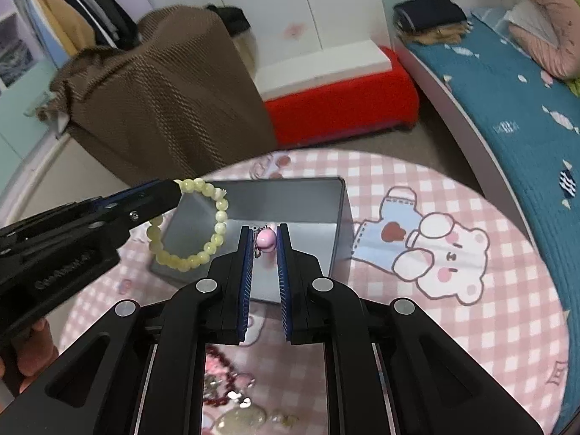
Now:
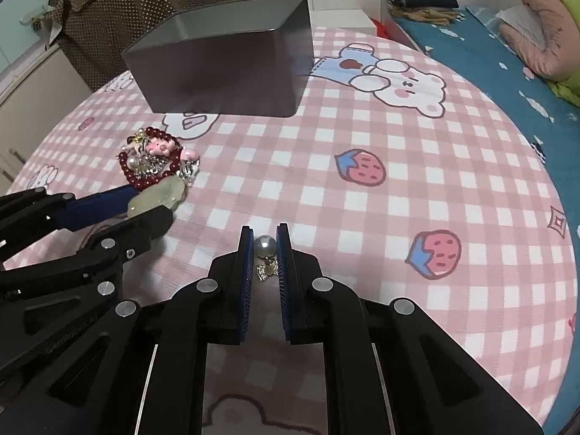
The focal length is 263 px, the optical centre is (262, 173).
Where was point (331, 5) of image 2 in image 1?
[340, 40]
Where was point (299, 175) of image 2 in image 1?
hidden
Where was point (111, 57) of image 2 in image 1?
[126, 143]
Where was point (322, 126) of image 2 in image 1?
hidden
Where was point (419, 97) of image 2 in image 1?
[461, 275]
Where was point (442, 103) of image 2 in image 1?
[482, 277]
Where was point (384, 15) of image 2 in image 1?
[394, 40]
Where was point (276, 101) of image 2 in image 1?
hidden
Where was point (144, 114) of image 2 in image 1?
hidden
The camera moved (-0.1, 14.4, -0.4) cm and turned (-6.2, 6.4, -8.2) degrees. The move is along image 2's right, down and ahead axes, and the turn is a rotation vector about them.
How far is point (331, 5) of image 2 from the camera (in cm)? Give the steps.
Match in image 1: (340, 40)
Lens distortion: too large to triangulate
Depth ≈ 118.8 cm
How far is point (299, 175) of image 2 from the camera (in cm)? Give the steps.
Match in image 1: hidden, so can't triangulate
Depth ≈ 15.6 cm
